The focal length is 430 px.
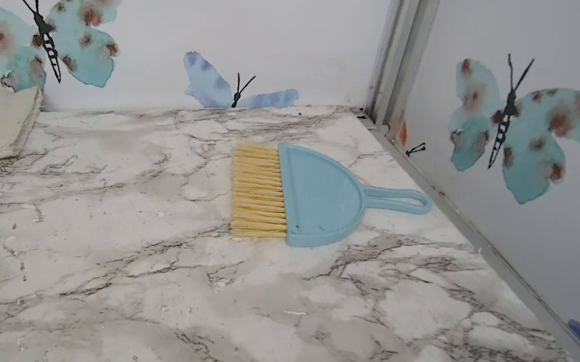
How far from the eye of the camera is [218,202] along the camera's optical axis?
33.0 centimetres

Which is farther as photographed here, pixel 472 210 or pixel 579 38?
pixel 472 210

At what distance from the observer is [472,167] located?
0.453 metres

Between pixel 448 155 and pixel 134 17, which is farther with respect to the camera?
pixel 448 155

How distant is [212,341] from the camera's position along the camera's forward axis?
0.748ft

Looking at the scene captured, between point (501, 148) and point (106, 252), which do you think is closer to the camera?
point (106, 252)

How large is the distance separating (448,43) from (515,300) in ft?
0.871

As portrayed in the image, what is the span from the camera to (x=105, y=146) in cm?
36.9

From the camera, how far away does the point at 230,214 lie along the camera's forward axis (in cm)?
32.0

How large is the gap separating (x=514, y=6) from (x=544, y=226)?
0.169m

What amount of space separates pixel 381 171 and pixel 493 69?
0.126 meters

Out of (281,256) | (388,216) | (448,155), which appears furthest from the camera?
(448,155)

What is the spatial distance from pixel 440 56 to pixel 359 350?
1.106 ft

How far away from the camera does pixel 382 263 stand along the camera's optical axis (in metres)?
0.309

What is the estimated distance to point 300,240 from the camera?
0.305 metres

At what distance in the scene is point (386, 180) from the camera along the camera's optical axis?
39.9 cm

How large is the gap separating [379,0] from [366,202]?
0.805ft

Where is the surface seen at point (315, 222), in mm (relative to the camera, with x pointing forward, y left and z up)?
(323, -16, -29)

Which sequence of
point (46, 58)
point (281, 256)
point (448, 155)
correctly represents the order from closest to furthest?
point (281, 256)
point (46, 58)
point (448, 155)

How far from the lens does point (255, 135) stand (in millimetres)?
430

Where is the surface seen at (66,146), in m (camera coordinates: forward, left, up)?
(0.357, 0.197, 0.029)

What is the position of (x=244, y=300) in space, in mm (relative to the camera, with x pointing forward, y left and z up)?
(257, 28, -68)

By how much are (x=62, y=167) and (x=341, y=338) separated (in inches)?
9.77
